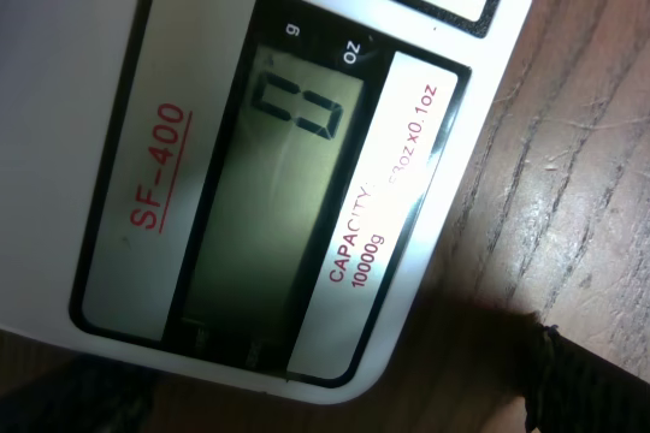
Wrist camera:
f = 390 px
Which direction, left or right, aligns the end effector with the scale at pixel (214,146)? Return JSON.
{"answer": "left"}
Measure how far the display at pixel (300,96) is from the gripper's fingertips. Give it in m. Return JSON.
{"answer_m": 0.061}
